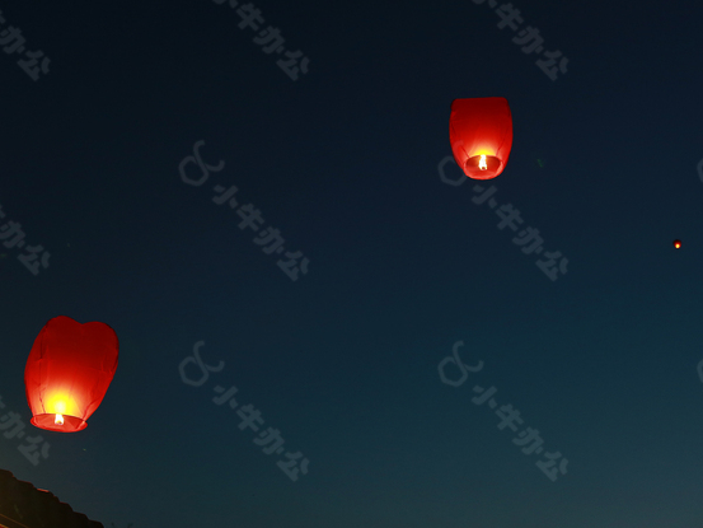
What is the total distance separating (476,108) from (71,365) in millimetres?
3329

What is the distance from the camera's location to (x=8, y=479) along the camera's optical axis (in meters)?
3.10

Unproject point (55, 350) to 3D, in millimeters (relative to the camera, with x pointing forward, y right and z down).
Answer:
(4321, -1895, 548)

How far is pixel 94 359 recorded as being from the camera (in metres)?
4.43

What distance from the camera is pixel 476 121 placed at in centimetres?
487

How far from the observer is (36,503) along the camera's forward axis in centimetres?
325

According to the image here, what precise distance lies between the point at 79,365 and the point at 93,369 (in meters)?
0.10

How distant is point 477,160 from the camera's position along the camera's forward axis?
4.92 metres

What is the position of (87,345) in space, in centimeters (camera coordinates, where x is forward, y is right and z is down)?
(440, -173, 53)

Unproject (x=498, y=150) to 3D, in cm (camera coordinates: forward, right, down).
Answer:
(489, 111, -85)

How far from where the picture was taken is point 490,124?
4.87 m

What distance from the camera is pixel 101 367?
4.48m

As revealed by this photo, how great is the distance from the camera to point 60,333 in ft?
14.3

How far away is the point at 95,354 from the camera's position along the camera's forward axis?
444cm

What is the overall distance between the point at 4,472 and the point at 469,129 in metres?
3.61
